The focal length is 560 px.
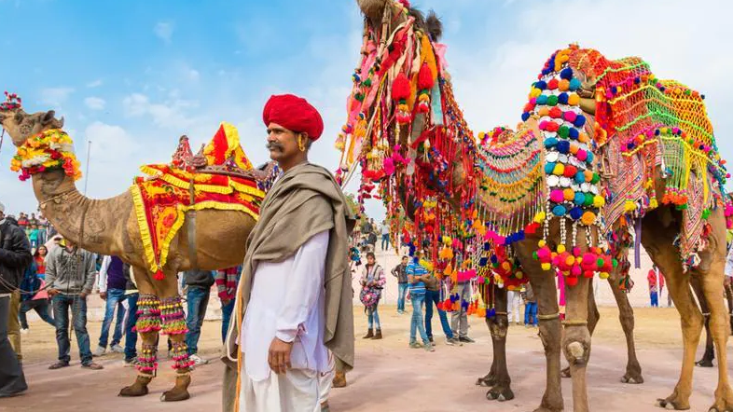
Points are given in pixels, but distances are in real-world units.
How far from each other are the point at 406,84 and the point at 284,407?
2258mm

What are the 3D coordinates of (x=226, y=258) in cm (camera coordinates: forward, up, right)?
(641, -60, -161)

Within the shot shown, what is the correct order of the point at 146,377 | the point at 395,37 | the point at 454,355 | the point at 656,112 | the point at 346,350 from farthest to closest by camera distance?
the point at 454,355, the point at 146,377, the point at 656,112, the point at 395,37, the point at 346,350

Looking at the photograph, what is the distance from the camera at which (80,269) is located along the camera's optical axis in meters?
8.15

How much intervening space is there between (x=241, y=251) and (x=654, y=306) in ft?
54.7

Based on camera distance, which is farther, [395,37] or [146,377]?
[146,377]

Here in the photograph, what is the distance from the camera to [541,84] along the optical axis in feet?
15.0

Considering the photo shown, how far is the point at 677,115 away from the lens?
538cm

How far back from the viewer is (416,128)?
4093mm

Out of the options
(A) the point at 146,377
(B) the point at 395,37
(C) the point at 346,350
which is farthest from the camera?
(A) the point at 146,377

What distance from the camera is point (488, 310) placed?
5792 millimetres

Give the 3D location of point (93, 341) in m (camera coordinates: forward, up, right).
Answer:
(11.16, -2.71, -5.45)

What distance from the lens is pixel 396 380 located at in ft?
22.1

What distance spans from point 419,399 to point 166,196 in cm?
345

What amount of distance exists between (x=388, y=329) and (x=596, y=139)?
929 cm

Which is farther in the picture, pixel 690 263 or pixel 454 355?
pixel 454 355

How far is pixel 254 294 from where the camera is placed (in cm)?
276

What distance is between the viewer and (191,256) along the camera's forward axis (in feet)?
20.3

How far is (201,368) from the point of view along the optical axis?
7891 millimetres

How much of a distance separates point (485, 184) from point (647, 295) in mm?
17400

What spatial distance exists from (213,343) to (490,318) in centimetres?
692

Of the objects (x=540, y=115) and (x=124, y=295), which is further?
(x=124, y=295)

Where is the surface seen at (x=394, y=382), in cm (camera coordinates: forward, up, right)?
(662, -208, 33)
